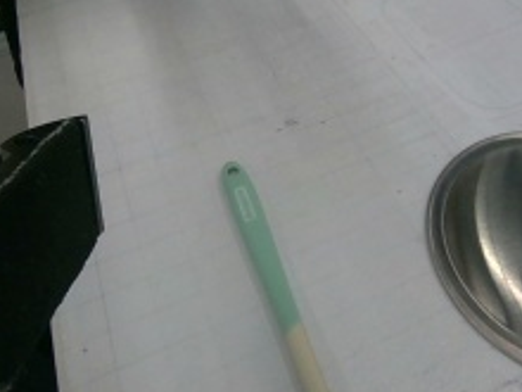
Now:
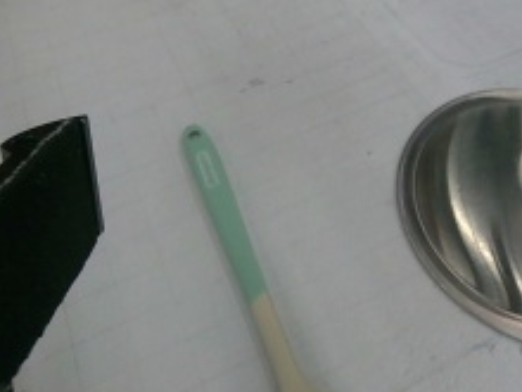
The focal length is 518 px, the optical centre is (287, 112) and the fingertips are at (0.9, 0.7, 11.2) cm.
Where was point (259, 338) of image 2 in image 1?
[293, 368]
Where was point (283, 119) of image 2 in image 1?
[317, 158]
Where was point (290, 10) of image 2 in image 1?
[323, 55]
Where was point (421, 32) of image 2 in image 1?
[448, 75]
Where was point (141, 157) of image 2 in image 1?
[182, 192]
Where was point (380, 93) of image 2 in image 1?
[410, 134]
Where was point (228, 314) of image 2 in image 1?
[264, 343]
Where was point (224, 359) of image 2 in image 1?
[260, 387]
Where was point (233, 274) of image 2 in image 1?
[269, 304]
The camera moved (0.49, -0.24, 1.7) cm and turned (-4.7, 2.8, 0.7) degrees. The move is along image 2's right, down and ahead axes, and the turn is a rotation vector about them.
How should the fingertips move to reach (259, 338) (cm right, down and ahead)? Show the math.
In image 1: (293, 368)
Lens distortion: small
Corrected for the turn = (293, 368) rotated by (4.7, -2.8, -0.7) degrees = (271, 317)
Disparity in y = 317 - 338 = -21 px
Pixels from centre = 317 - 112 = 205 px
Depth = (focal length × move down - pixels from centre × move ahead) / disparity = (518 × (-0.24) - 205 × 1.7) / (-21) = (-124.32 - 348.5) / (-21) = -472.82 / (-21) = 22.5 cm
Right of the camera = (x - centre x) × depth / focal length = (259 - 287) × 22.5 / 518 = -1.2 cm
Down from the camera = (y - centre y) × depth / focal length = (338 - 112) × 22.5 / 518 = 9.8 cm
From the fingertips = (right, down, depth) - fingertips = (-1.2, 9.8, 22.5) - (0.9, 0.7, 11.2) = (-2.1, 9.1, 11.3) cm
Would the fingertips close on that exact spot? no
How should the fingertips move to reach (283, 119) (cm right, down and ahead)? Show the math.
In image 1: (317, 158)
Lens distortion: small
Corrected for the turn = (317, 158) rotated by (4.7, -2.8, -0.7) degrees = (292, 115)
Disparity in x = 292 - 283 = 9 px, too small to triangulate
Estimated depth ≈ 30.4 cm
Right of the camera = (x - centre x) × depth / focal length = (283 - 287) × 30.4 / 518 = -0.2 cm
Down from the camera = (y - centre y) × depth / focal length = (119 - 112) × 30.4 / 518 = 0.4 cm
From the fingertips = (right, down, depth) - fingertips = (-0.2, 0.4, 30.4) - (0.9, 0.7, 11.2) = (-1.1, -0.3, 19.2) cm
Would the fingertips close on that exact spot? no
